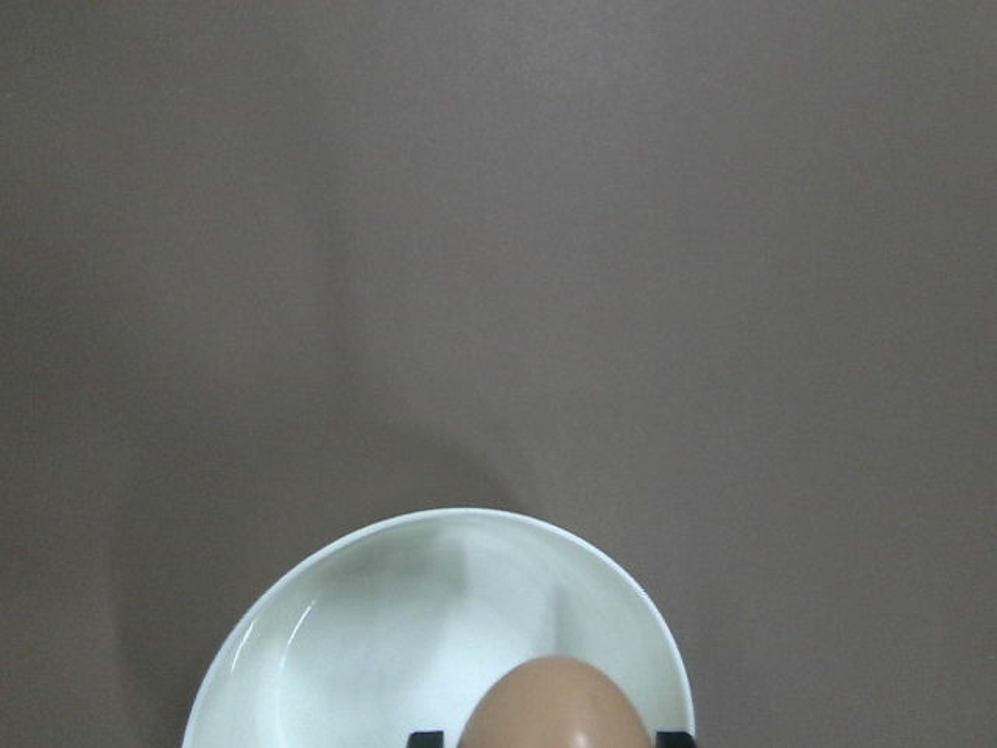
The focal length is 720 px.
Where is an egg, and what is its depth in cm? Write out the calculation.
Pixel: (552, 702)
Opposite edges: (479, 702), (630, 702)
Size in pixels = 630 − 479 = 151 px
Real size ≈ 3.4 cm
Distance = focal length × real size ÷ size in pixels = 720 × 3.4 ÷ 151 = 16.2 cm
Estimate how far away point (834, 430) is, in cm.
24.4
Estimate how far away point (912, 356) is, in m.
0.251
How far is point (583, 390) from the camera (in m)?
0.224
